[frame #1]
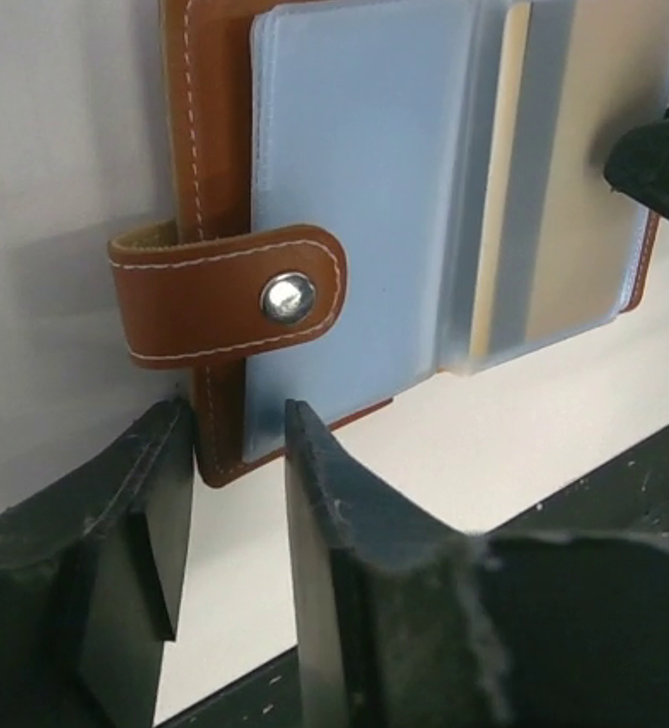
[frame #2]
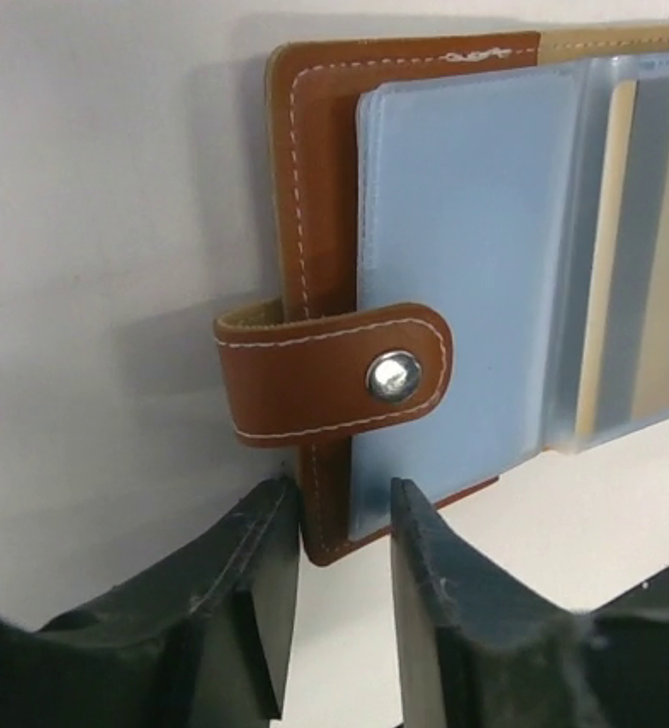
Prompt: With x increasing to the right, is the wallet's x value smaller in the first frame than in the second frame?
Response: yes

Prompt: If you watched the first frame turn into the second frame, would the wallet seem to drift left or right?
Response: right

